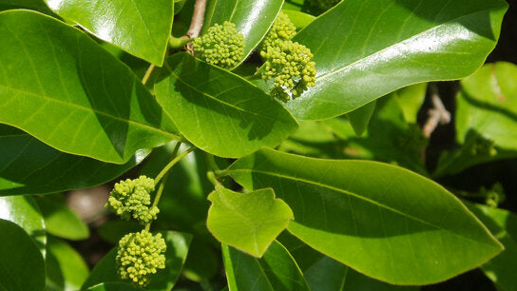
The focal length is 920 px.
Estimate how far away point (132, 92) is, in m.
0.36
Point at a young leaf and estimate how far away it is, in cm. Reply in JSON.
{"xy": [373, 217], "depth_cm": 33.4}
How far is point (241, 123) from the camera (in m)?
0.35
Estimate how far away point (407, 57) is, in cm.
37.4
